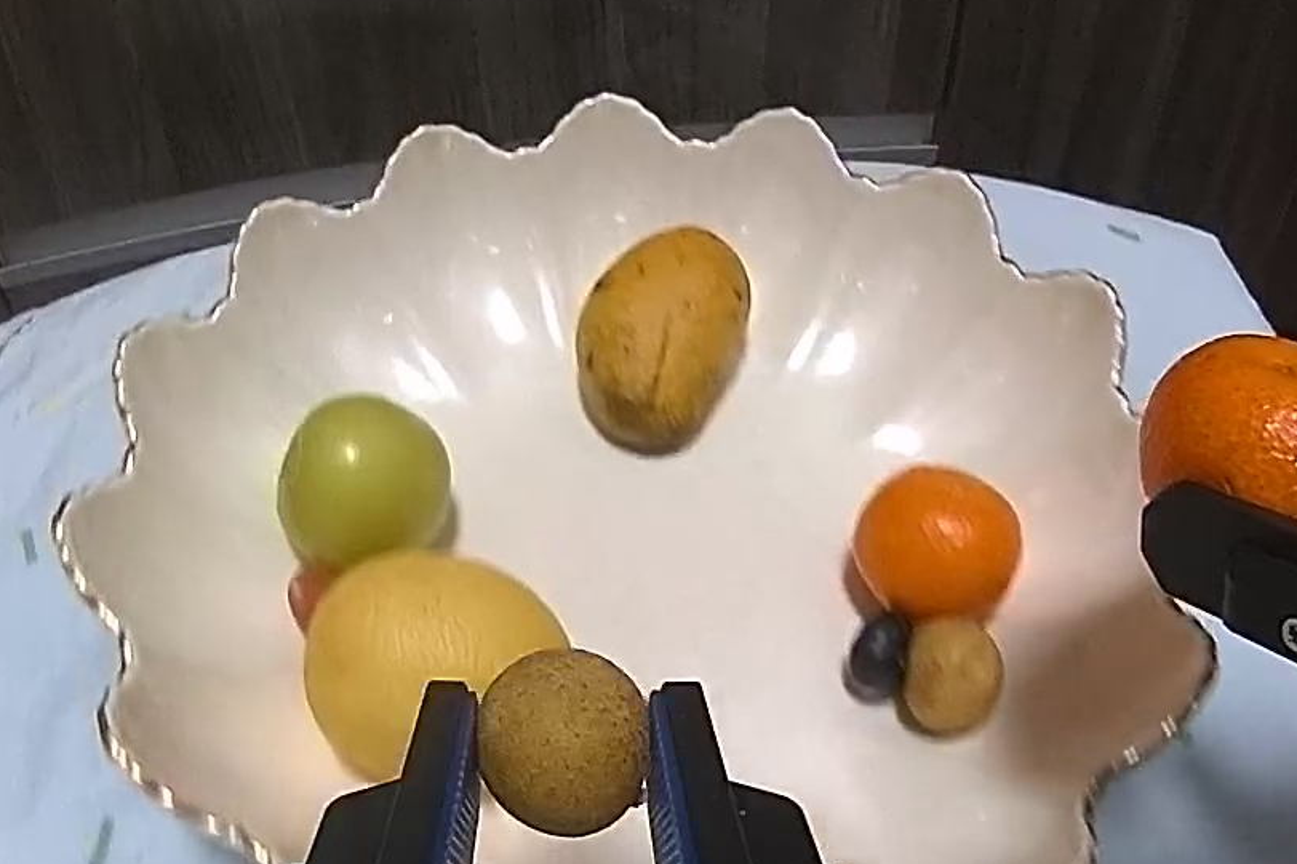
When the yellow lemon is spotted before the brownish oval fruit at <662, 357> during a straight side-to-side glance across the photo, toward which side, left or right, is the glance moving?
[A] right
[B] left
Answer: [A]
In this photo, which edge of the small round tan-brown fruit at <562, 740> faces toward the green round fruit at <362, 480>: right or left?
[A] left
[B] right
Answer: [A]
Is it true that the small round tan-brown fruit at <562, 740> is closer to the camera than the yellow lemon?
[A] yes
[B] no
Answer: [A]
To shove the green round fruit at <362, 480> toward the middle of the image, which side of it do you press on, left or right?
[A] right
[B] left
Answer: [B]
Would moving the gripper rightward in the image take it from the brownish oval fruit at <662, 357> toward the yellow lemon?
[A] yes
[B] no
Answer: [B]
Cropping away the half of the image with the small orange mandarin at <937, 541>, which half would be kept, right or left?
[A] right
[B] left
Answer: [B]
